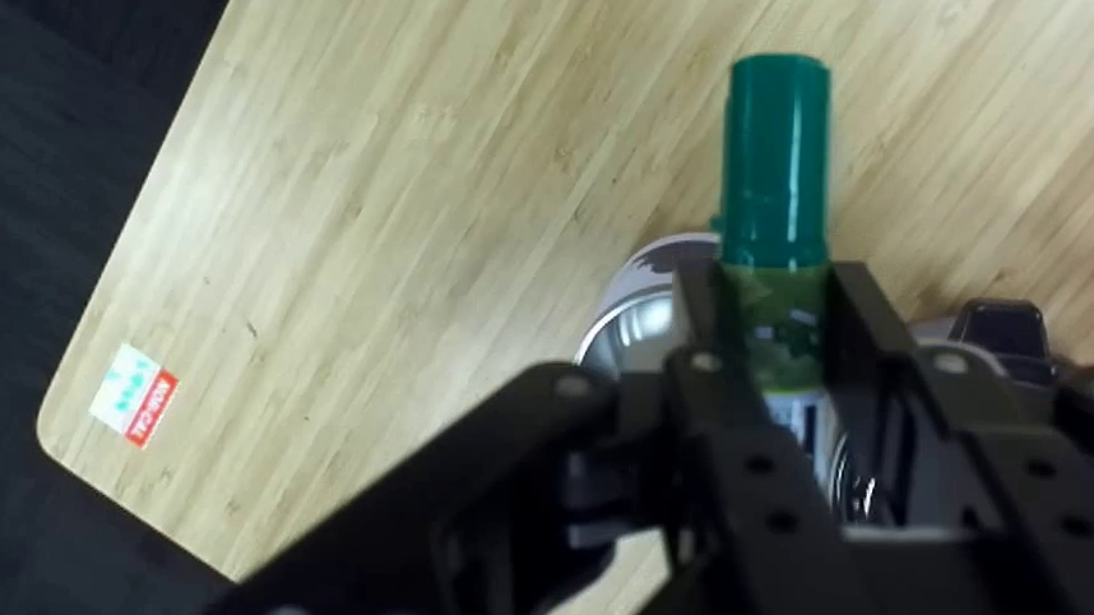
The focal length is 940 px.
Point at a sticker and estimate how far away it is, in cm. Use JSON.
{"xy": [135, 396], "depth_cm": 50.3}
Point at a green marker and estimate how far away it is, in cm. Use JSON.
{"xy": [774, 156], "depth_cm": 15.7}
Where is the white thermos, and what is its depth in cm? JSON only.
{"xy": [630, 282], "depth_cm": 35.7}
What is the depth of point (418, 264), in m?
0.46
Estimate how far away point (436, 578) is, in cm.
8.9
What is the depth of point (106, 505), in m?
1.62
